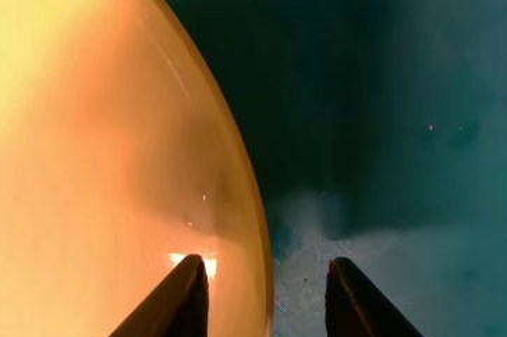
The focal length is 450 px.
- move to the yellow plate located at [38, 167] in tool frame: 0.055 meters to the left, 0.015 meters up, 0.021 meters forward
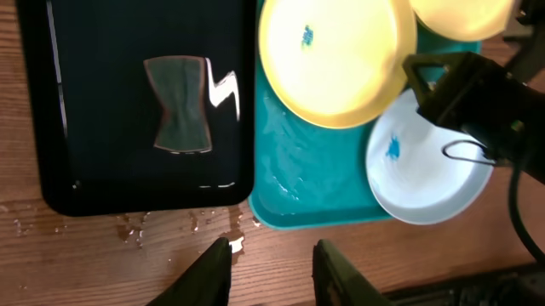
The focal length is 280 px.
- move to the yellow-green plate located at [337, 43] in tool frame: 0.072 meters to the right, 0.047 meters up, 0.264 meters forward
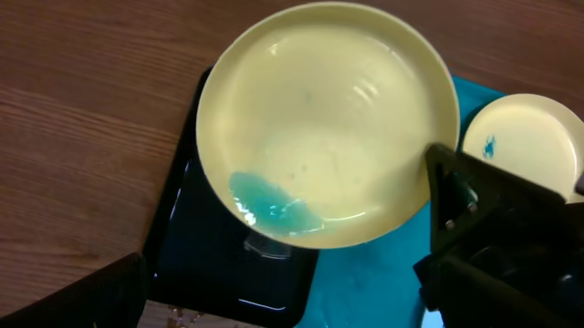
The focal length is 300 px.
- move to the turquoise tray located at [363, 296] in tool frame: 0.089 meters to the right, 0.241 meters down, 0.190 meters forward
